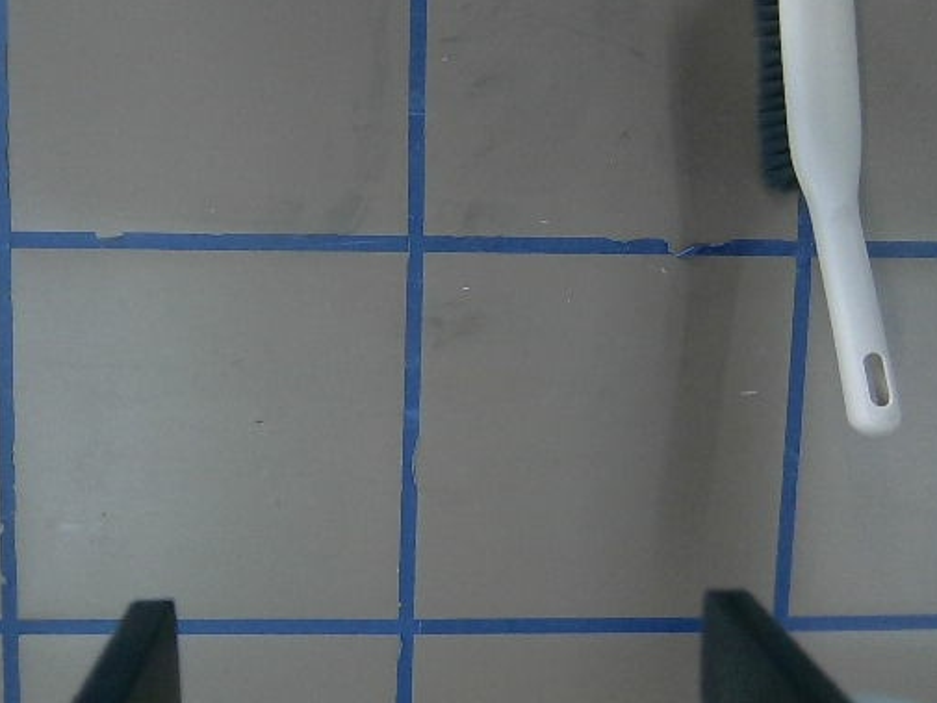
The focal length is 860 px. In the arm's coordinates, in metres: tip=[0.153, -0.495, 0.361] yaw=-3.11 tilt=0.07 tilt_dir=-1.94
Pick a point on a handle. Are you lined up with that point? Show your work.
Handle: at (863, 358)
Spot straight below the gripper: (378, 378)
Offset right in the picture ~ 0.254 m
Offset up in the picture ~ 0.014 m
Picture right, in the arm's axes = (cos(yaw), sin(yaw)) = (cos(-3.11), sin(-3.11)) = (-1.000, -0.032)
Picture up, in the arm's axes = (-sin(yaw), cos(yaw)) = (0.032, -1.000)
Move = offset right * picture right + offset up * picture up = 0.254 * (-1.000, -0.032) + 0.014 * (0.032, -1.000) = (-0.254, -0.022) m
New position = tip + move = (0.153, -0.495) + (-0.254, -0.022) = (-0.101, -0.517) m
Distance to move = sqrt((-0.254)**2 + (-0.022)**2) = 0.255 m
Lined up (within 0.02 m)? 0.255 >= 0.02, so no
